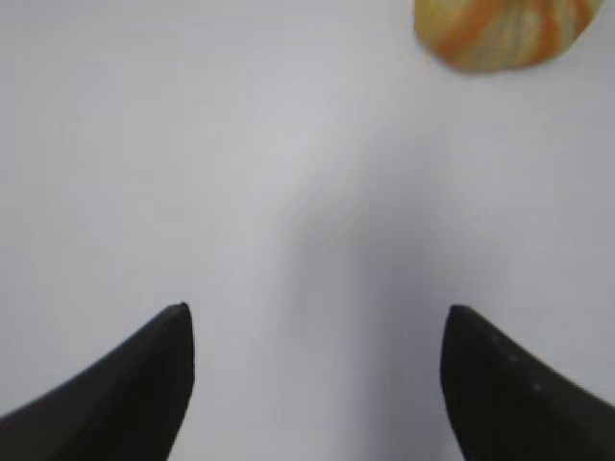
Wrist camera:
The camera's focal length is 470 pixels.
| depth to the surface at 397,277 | 32.4 cm. |
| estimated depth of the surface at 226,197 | 33.1 cm. |
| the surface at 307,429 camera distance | 34.3 cm. |
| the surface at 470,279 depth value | 31.9 cm. |
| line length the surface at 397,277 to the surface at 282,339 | 9.3 cm. |
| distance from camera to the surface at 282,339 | 33.7 cm. |
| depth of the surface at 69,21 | 32.9 cm. |
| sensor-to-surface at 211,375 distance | 34.5 cm. |
